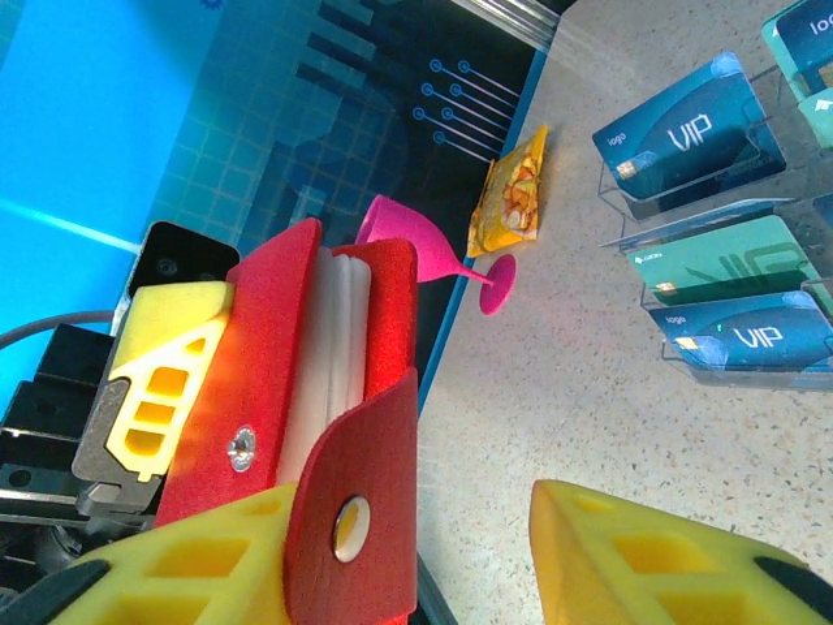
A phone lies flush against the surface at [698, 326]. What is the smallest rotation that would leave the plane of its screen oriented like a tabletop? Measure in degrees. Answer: 60
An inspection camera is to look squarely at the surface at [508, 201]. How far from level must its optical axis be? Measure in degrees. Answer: 78
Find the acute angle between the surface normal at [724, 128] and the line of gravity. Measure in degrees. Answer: 50
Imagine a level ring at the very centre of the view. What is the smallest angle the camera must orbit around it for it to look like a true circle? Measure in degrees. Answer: 73
